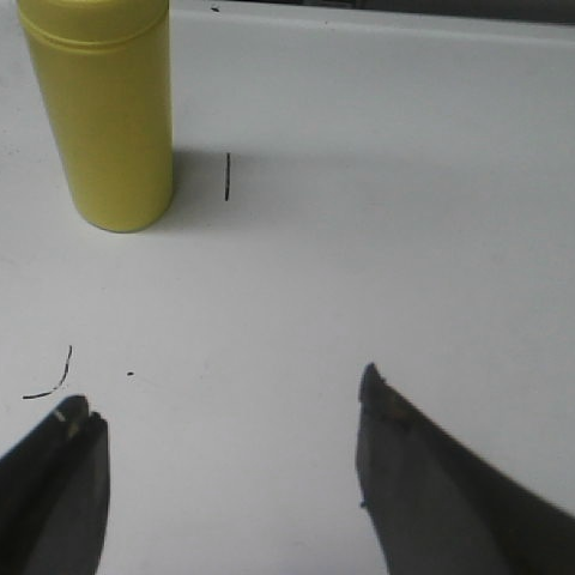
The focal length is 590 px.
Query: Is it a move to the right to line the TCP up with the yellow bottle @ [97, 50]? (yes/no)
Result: No.
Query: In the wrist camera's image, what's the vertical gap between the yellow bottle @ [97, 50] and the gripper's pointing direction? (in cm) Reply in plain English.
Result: The end-effector-frame vertical offset from the gripper line to the yellow bottle @ [97, 50] comes out to 7.1cm up.
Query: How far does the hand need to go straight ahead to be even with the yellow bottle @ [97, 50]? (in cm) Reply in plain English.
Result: Along the tool axis, the yellow bottle @ [97, 50] sits beyond the tool tip by 15.1cm.
